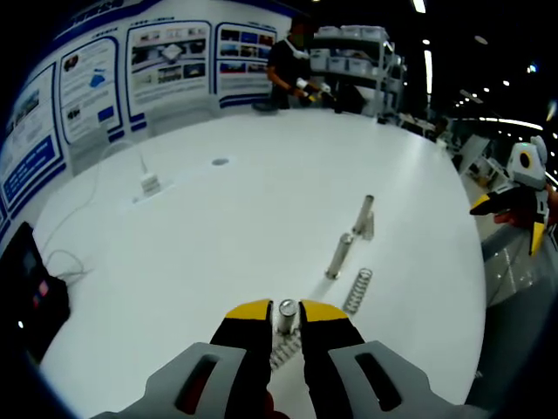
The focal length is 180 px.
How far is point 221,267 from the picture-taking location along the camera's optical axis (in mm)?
190

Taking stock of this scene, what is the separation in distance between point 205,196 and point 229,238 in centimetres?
11.1

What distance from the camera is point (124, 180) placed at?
345 mm

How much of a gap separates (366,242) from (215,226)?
204 mm

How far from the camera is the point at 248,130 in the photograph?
2.116ft

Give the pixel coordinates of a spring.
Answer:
(281, 350)

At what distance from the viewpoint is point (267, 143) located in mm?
516

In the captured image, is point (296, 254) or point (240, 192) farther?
point (240, 192)

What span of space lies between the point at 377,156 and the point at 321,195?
1.107 feet

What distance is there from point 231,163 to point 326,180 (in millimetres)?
212

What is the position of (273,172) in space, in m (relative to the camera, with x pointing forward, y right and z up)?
(0.366, -0.018, 0.084)

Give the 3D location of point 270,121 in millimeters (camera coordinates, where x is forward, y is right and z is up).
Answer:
(796, -53, 435)

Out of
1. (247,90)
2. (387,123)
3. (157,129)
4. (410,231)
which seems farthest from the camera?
(247,90)

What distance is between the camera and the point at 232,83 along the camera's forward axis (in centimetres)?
178.5

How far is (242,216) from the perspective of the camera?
25.7 cm

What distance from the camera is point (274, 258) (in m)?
0.204

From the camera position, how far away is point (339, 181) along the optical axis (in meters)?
0.353

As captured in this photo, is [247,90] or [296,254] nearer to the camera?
[296,254]
